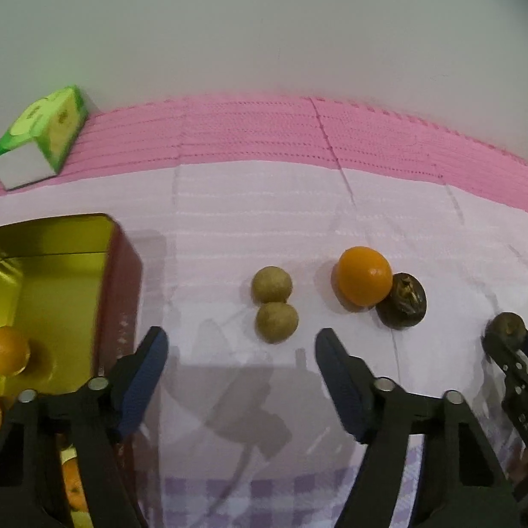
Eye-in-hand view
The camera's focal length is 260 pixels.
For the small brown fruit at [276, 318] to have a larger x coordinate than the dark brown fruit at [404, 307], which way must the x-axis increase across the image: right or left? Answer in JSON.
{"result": "left"}

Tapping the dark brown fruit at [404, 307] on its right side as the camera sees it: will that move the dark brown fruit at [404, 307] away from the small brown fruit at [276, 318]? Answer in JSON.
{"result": "no"}

